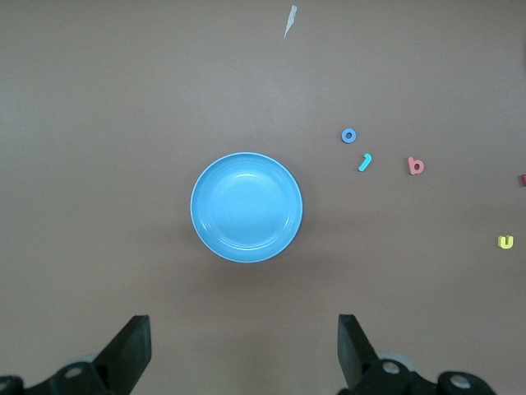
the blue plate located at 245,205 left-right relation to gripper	left
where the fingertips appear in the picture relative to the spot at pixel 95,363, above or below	above
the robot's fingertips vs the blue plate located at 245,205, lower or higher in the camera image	lower
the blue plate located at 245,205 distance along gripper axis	42 cm
